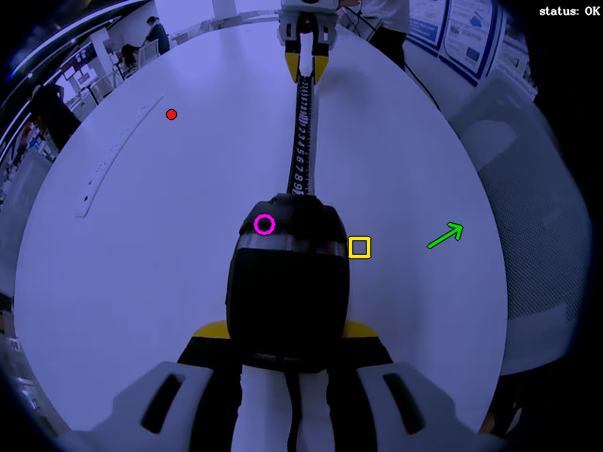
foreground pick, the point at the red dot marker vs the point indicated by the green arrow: The point indicated by the green arrow.
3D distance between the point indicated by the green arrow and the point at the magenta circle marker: 8.0 inches.
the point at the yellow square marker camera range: 5.9 inches.
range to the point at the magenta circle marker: 2.9 inches.
